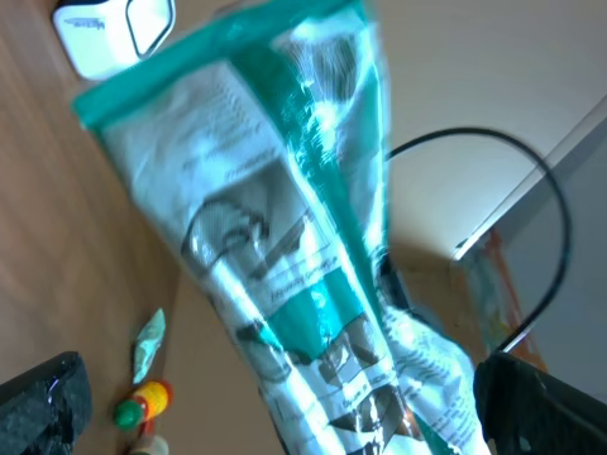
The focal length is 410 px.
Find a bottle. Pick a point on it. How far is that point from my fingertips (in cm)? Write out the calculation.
Where the fingertips would meet: at (284, 373), depth ~ 9.5 cm
Bottle: at (144, 405), depth ~ 64.8 cm
Ahead = object depth - fingertip depth = 64.8 - 9.5 = 55.3 cm
Right of the fingertips ~ -22.8 cm
Down from the fingertips ~ 24.7 cm
Total distance = sqrt(ahead**2 + right**2 + down**2) = sqrt(55.3**2 + (-22.8)**2 + 24.7**2) = 64.7 cm
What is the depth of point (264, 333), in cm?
14.8
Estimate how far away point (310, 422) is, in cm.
14.8
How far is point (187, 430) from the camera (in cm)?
86.6
